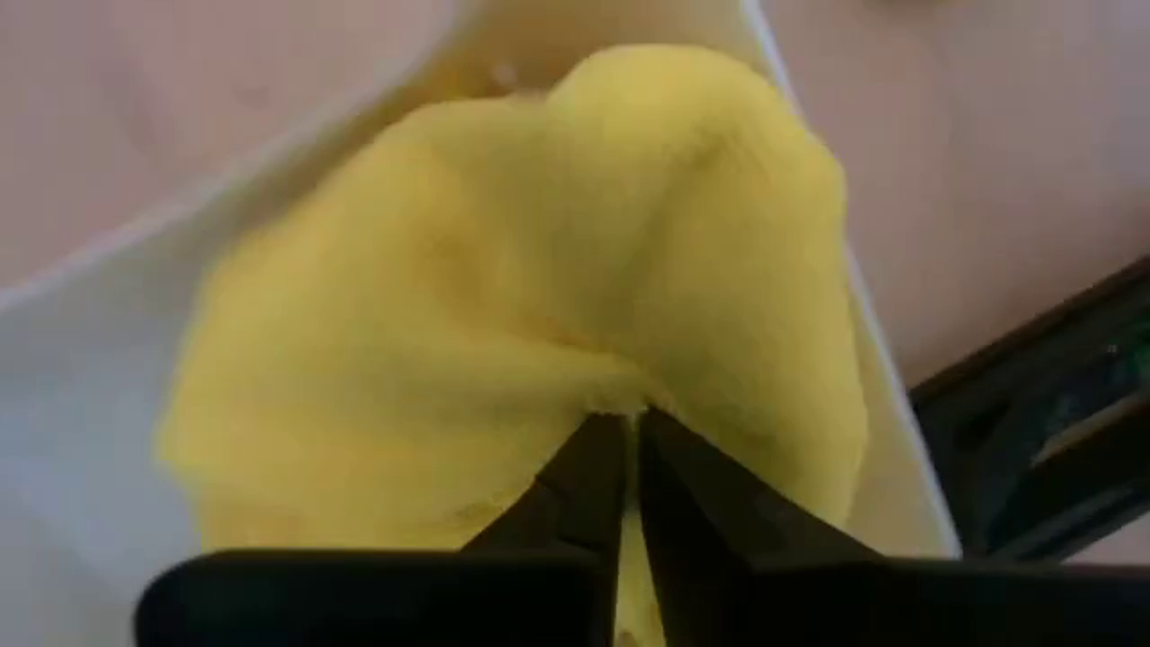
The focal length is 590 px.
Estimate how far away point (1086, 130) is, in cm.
16.7
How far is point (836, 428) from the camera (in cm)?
10.0
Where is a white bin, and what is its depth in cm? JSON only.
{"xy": [94, 511], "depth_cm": 14.6}
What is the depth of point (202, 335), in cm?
11.4
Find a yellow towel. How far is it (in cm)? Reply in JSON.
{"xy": [561, 259], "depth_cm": 10.6}
